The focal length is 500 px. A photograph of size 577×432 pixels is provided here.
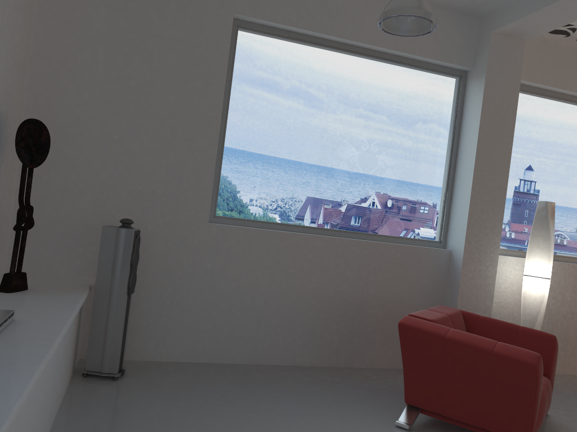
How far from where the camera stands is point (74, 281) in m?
3.82

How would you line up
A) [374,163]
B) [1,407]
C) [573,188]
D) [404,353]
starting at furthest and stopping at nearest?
[573,188] > [374,163] > [404,353] > [1,407]

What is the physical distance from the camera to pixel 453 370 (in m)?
3.34

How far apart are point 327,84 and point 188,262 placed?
2061 millimetres

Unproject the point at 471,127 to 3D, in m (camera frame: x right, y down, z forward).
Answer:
(1.77, -0.86, 4.85)

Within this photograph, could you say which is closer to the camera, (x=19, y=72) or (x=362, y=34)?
(x=19, y=72)

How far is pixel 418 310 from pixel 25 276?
3418 mm

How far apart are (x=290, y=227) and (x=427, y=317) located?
1499 millimetres

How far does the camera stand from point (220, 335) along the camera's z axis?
4330 mm

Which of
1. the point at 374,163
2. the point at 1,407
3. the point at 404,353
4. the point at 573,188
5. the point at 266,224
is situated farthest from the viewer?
the point at 573,188

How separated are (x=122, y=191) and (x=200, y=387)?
5.47ft

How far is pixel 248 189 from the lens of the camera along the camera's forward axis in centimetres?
448

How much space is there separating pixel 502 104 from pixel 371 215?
5.41 ft

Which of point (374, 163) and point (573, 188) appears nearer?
point (374, 163)

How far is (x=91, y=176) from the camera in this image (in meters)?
3.99

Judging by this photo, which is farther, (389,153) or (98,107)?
(389,153)

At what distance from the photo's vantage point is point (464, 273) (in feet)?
15.6

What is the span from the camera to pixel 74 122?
3940mm

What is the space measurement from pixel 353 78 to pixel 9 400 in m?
3.92

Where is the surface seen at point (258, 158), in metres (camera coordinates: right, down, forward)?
(-0.27, -0.51, 4.49)

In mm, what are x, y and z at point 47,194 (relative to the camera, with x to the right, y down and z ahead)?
(-1889, -165, 3908)

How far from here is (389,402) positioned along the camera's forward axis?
3.89 meters

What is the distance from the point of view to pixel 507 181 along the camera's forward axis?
15.9ft
